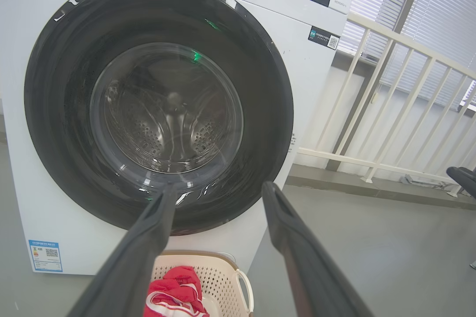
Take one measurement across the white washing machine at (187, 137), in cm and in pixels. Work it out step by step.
True size ≈ 61.0 cm
Edge pixels: (7, 137), (301, 137)
Apparent size = 301 - 7 = 294 px
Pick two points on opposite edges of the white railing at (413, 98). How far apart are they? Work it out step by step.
True size ≈ 90.9 cm
Edge pixels: (383, 169), (434, 51)
Apparent size = √((434 - 383)² + (169 - 51)²) = 129 px
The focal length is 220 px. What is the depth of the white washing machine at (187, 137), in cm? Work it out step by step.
Distance from the camera = focal length × true size / apparent size = 220 × 61.0 / 294 = 45.6 cm
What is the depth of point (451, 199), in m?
1.92
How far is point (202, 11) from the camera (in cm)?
32.9
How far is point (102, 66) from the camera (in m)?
0.37
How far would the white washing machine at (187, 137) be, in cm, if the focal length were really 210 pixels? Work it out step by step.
Distance from the camera = focal length × true size / apparent size = 210 × 61.0 / 294 = 43.6 cm
